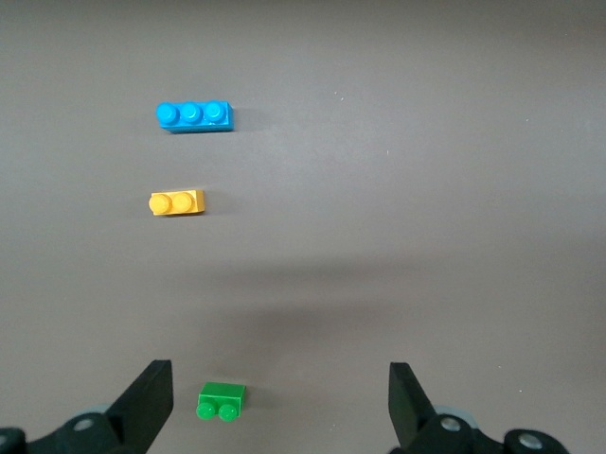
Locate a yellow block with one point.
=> (177,202)
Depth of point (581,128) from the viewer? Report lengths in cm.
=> 53.9 centimeters
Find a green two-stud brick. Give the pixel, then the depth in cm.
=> (222,401), 53.3 centimeters
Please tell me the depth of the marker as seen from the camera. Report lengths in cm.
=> Marker not visible
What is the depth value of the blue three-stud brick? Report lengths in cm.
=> 48.4 centimeters
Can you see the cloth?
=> No
